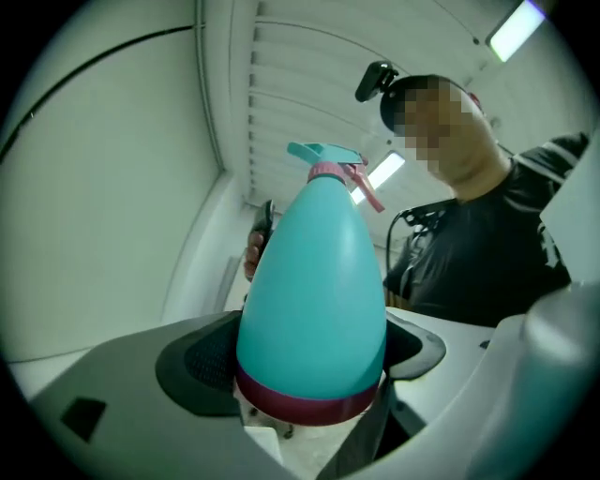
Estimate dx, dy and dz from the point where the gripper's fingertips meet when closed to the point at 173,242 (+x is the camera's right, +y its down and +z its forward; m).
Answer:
(-1.458, -0.031, 1.135)

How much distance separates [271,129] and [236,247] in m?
2.011

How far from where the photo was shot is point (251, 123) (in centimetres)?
141.0

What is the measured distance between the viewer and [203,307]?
1.950 m

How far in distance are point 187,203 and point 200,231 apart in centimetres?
38.1

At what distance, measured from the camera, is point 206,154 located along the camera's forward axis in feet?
4.289

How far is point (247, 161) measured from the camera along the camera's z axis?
77.76 inches

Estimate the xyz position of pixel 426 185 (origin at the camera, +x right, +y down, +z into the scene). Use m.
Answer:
(1.804, -0.826, 1.665)

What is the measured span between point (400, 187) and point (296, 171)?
162.6 centimetres

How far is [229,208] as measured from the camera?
210.1cm

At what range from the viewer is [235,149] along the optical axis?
152.0 cm

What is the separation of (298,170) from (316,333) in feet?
7.547

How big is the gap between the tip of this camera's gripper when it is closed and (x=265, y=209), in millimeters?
130

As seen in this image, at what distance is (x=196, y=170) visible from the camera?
1253mm

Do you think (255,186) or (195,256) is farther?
(255,186)

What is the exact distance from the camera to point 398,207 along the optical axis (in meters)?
2.275

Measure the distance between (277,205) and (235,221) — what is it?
90.8 centimetres

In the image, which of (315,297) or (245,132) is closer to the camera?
(315,297)

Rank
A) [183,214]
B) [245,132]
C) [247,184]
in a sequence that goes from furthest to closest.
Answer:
1. [247,184]
2. [245,132]
3. [183,214]

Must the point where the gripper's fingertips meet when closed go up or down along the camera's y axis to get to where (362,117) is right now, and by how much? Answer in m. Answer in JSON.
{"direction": "up", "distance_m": 1.360}

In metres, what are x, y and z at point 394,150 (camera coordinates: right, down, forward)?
(0.853, -0.863, 1.098)

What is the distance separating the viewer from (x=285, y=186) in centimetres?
244.7

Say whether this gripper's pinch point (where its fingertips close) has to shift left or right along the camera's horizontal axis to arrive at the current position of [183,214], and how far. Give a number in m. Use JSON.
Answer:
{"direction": "left", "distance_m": 1.368}

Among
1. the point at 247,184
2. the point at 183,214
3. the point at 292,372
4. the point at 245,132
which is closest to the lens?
the point at 292,372

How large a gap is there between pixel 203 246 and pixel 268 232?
191.0 centimetres

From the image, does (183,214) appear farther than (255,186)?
No

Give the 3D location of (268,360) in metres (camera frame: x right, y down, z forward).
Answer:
(-0.019, 0.061, 0.058)
